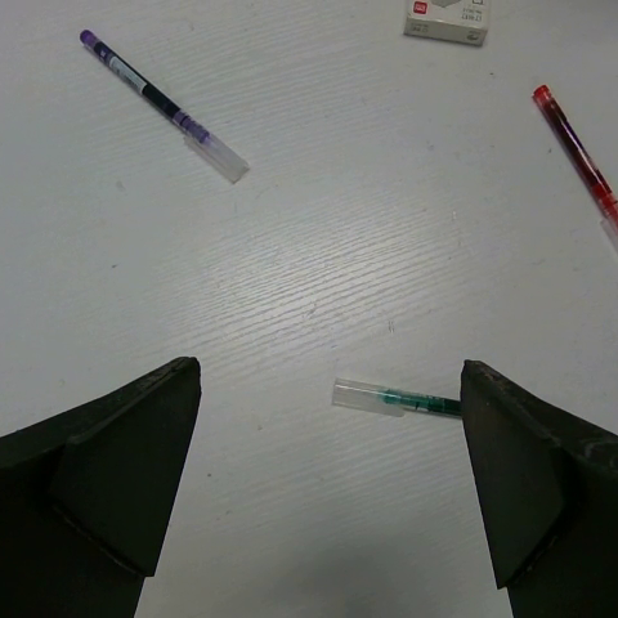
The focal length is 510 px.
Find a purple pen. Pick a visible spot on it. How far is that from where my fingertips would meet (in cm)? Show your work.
Where the fingertips would meet: pixel (327, 371), depth ~ 14.9 cm
Purple pen: pixel (219, 155), depth ~ 32.3 cm
Forward = object depth - fingertip depth = 32.3 - 14.9 = 17.4 cm
Right of the fingertips ~ -7.5 cm
Down from the fingertips ~ -11.8 cm
Distance = sqrt(forward**2 + right**2 + down**2) = sqrt(17.4**2 + (-7.5)**2 + (-11.8)**2) = 22.3 cm
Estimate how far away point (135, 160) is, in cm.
31.9
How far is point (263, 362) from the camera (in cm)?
30.2
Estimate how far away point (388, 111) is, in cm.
33.4
